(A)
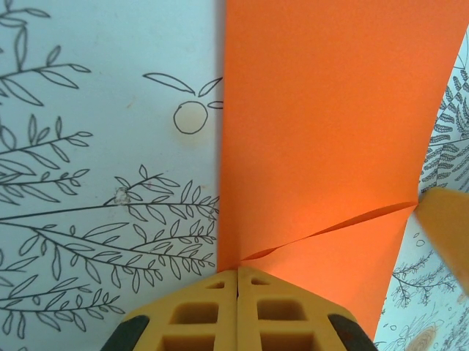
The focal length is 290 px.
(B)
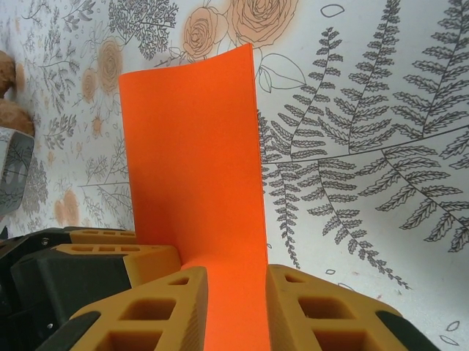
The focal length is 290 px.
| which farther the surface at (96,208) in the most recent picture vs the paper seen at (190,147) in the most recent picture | The surface at (96,208) in the most recent picture. |
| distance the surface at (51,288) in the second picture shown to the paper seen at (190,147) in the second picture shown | 9.4 cm. |
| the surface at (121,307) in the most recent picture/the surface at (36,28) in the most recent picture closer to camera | The surface at (121,307) in the most recent picture. |
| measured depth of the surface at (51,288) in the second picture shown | 12.6 cm. |
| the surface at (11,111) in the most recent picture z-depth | 35.9 cm. |
